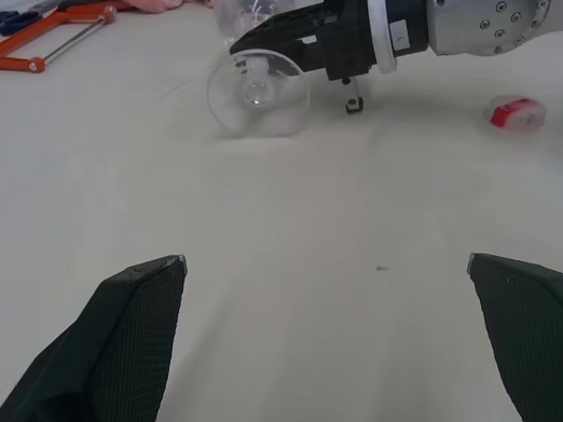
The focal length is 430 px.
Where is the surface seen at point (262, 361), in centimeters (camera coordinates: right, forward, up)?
(-0.7, 16.4, -5.9)

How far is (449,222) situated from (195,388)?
0.15m

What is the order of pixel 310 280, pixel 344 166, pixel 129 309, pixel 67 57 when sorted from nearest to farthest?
pixel 129 309, pixel 310 280, pixel 344 166, pixel 67 57

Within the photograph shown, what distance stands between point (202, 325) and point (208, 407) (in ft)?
0.12

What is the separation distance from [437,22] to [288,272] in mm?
178

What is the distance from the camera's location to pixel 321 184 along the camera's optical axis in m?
0.26

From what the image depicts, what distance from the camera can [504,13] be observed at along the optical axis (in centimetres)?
24.5

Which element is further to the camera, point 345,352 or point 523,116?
point 523,116

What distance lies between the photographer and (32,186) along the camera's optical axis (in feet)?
0.86

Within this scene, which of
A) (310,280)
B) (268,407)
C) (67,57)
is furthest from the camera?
(67,57)

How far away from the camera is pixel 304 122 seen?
32.1cm

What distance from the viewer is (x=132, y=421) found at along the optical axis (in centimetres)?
6.9

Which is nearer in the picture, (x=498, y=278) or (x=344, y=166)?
(x=498, y=278)

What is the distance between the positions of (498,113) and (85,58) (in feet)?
1.29

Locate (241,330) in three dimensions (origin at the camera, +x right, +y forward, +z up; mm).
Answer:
(-17, 176, -50)

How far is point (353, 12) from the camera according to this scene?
10.54 inches

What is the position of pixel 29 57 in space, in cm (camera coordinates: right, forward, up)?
(-25.8, 44.8, 15.7)

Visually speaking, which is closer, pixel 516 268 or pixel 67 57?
pixel 516 268

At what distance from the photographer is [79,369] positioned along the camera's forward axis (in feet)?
0.20

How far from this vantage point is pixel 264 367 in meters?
0.16

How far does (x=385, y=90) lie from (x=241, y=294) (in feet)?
0.80

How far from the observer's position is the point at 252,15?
0.35 metres

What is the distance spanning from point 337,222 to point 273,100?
12.3 centimetres
